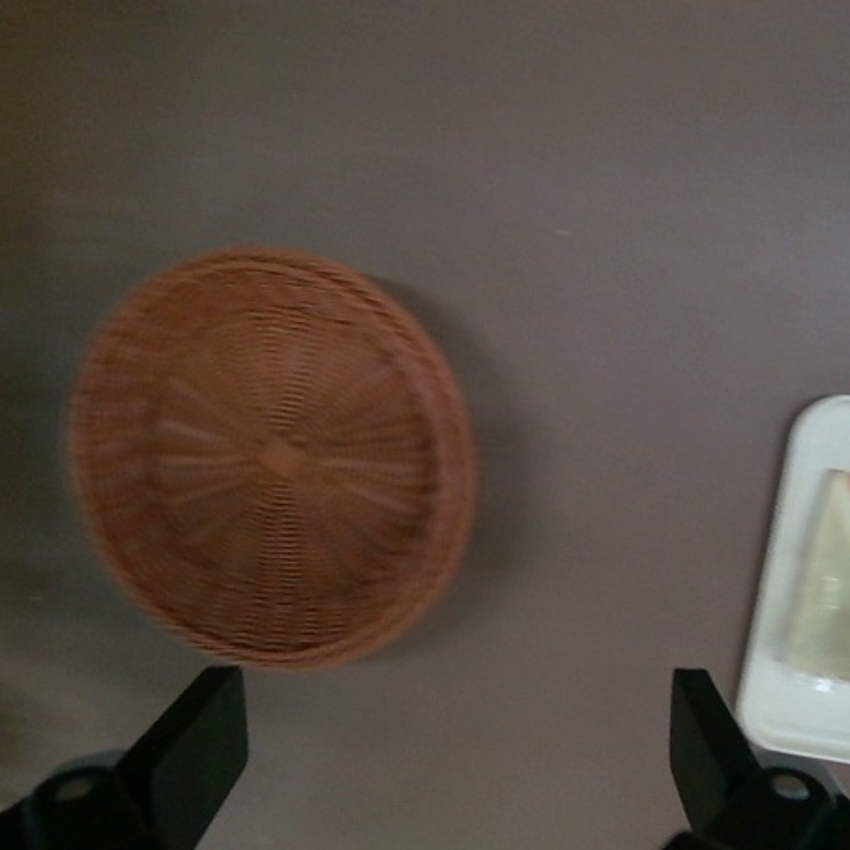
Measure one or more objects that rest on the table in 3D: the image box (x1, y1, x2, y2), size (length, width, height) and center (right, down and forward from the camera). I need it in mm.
- brown wicker basket: [69, 249, 476, 668], [283, 279, 55], [-102, 25, 534] mm

